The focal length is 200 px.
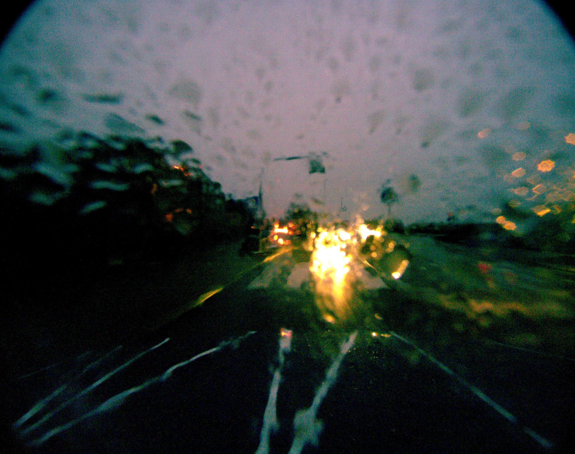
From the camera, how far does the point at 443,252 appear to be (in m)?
4.22

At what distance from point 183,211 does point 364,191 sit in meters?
20.2

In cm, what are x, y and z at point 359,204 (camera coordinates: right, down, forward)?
(351, -122, 1004)

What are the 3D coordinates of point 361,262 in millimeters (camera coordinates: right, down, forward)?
(3382, 1530, 9386)

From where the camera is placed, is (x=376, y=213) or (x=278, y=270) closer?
(x=278, y=270)

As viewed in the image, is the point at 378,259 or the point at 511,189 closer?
the point at 511,189

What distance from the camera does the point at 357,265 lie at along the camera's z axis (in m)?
8.62

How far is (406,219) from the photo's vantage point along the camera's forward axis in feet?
30.6

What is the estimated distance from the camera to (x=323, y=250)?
19534mm

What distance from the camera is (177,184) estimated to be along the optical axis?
74.2 feet

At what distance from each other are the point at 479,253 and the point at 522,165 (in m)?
1.66

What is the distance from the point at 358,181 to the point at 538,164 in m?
6.68

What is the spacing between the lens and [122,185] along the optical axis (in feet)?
63.4

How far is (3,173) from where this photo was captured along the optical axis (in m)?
19.2

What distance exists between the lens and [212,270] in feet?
26.2

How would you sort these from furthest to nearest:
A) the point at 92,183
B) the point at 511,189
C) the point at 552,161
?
the point at 92,183 → the point at 511,189 → the point at 552,161

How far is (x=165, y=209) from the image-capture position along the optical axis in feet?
73.5

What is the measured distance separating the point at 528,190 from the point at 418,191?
586 centimetres

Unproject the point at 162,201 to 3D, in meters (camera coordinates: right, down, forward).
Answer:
(-13.93, -3.04, 22.23)

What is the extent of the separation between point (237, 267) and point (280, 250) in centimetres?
583

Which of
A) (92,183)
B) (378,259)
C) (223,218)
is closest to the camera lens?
(378,259)

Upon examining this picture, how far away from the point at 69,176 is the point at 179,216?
31.0ft

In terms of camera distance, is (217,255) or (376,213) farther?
(217,255)
